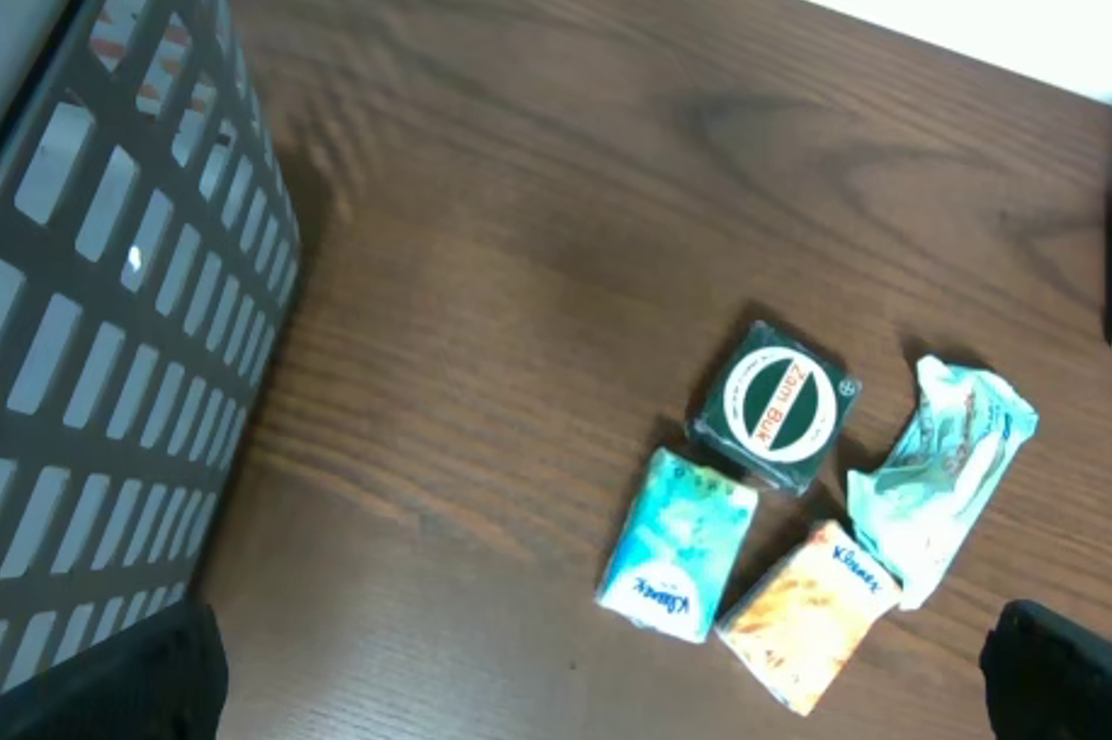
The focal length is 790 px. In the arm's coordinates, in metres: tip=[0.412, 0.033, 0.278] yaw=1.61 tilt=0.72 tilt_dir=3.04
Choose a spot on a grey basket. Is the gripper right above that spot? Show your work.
Grey basket: pixel (61, 234)
Where the gripper would land: (518, 595)
Offset right in the picture ≈ -0.104 m
Offset up in the picture ≈ 0.076 m
Picture right, in the arm's axes = (cos(yaw), sin(yaw)) = (cos(1.61), sin(1.61)) = (-0.039, 0.999)
Picture up, in the arm's axes = (-sin(yaw), cos(yaw)) = (-0.999, -0.039)
Move = offset right × picture right + offset up × picture up = -0.104 × (-0.039, 0.999) + 0.076 × (-0.999, -0.039) = (-0.072, -0.107) m
Target = tip + move = (0.412, 0.033) + (-0.072, -0.107) = (0.340, -0.074) m
Length of the move = √((-0.072)² + (-0.107)²) = 0.129 m
Lined up (within 0.02 m)? 0.129 ≥ 0.02, so no
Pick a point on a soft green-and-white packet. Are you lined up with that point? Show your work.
Soft green-and-white packet: pixel (914, 503)
Where the gripper would land: (518, 595)
Offset right in the picture ≈ 0.179 m
Offset up in the picture ≈ 0.043 m
Picture right, in the arm's axes = (cos(yaw), sin(yaw)) = (cos(1.61), sin(1.61)) = (-0.039, 0.999)
Picture up, in the arm's axes = (-sin(yaw), cos(yaw)) = (-0.999, -0.039)
Move = offset right × picture right + offset up × picture up = 0.179 × (-0.039, 0.999) + 0.043 × (-0.999, -0.039) = (-0.050, 0.177) m
Target = tip + move = (0.412, 0.033) + (-0.050, 0.177) = (0.362, 0.210) m
Length of the move = √((-0.050)² + 0.177²) = 0.184 m
Lined up (within 0.02 m)? 0.184 ≥ 0.02, so no
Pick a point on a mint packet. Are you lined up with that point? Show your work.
Mint packet: pixel (693, 510)
Where the gripper would land: (518, 595)
Offset right in the picture ≈ 0.077 m
Offset up in the picture ≈ 0.039 m
Picture right, in the arm's axes = (cos(yaw), sin(yaw)) = (cos(1.61), sin(1.61)) = (-0.039, 0.999)
Picture up, in the arm's axes = (-sin(yaw), cos(yaw)) = (-0.999, -0.039)
Move = offset right × picture right + offset up × picture up = 0.077 × (-0.039, 0.999) + 0.039 × (-0.999, -0.039) = (-0.042, 0.075) m
Target = tip + move = (0.412, 0.033) + (-0.042, 0.075) = (0.370, 0.108) m
Length of the move = √((-0.042)² + 0.075²) = 0.086 m
Lined up (within 0.02 m)? 0.086 ≥ 0.02, so no
